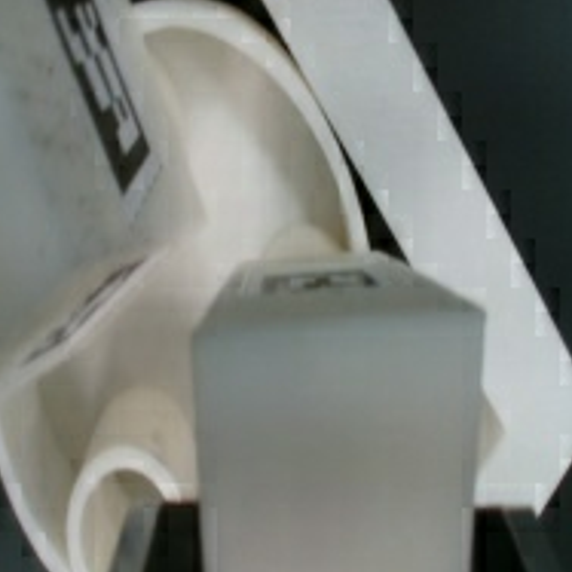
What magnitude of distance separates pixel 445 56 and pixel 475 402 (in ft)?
0.306

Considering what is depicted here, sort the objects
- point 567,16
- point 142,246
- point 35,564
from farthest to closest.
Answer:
point 35,564 > point 567,16 > point 142,246

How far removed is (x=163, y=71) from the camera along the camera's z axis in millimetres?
120

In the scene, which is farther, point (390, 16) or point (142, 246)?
point (390, 16)

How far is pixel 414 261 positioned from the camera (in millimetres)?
119

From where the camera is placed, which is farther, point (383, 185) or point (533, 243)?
point (533, 243)

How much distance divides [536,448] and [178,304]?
0.102 m

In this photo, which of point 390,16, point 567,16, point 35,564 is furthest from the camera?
point 35,564

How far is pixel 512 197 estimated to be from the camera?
149 millimetres

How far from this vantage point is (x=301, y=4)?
0.107 m

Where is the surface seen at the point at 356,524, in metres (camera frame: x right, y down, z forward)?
(0.009, 0.018, 0.065)

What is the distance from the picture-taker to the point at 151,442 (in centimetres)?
13.5

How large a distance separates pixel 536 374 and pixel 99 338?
0.122 m

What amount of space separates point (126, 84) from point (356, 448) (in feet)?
0.185

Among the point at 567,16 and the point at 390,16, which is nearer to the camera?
the point at 390,16

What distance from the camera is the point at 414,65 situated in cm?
11.0

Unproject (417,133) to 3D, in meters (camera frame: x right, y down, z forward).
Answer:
(0.031, -0.020, 0.113)

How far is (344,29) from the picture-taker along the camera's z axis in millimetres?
108

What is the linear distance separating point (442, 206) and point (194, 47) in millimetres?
65

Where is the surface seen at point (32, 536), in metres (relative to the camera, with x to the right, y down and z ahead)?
(-0.067, 0.037, 0.129)

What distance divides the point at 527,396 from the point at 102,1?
0.114m

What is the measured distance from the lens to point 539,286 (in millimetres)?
155

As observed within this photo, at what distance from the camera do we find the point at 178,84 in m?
0.126
